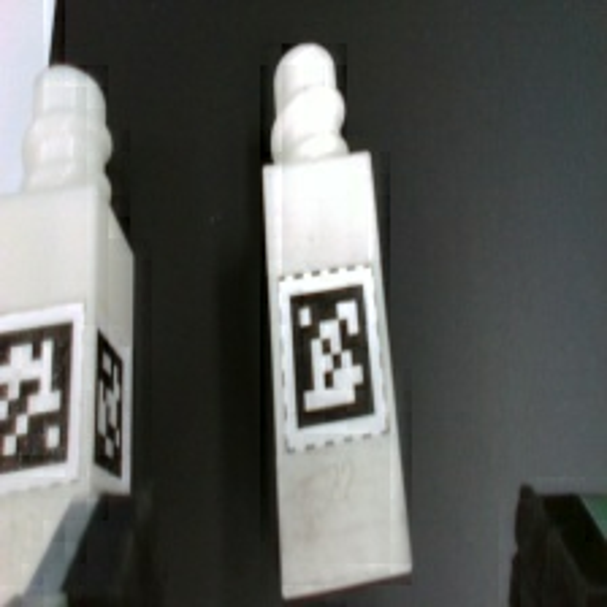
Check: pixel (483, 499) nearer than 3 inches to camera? Nope.
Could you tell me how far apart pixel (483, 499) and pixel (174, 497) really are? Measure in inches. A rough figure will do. The distance is about 4 inches.
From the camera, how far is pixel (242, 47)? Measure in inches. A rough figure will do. Its depth is about 6 inches.
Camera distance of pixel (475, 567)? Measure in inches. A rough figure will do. Roughly 5 inches from the viewpoint.
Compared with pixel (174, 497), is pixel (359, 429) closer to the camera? Yep.
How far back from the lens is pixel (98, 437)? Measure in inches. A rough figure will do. 4 inches, roughly.
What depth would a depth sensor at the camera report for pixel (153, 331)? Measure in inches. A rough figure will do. Approximately 5 inches.
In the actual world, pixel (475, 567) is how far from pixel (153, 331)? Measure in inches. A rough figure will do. That's roughly 4 inches.
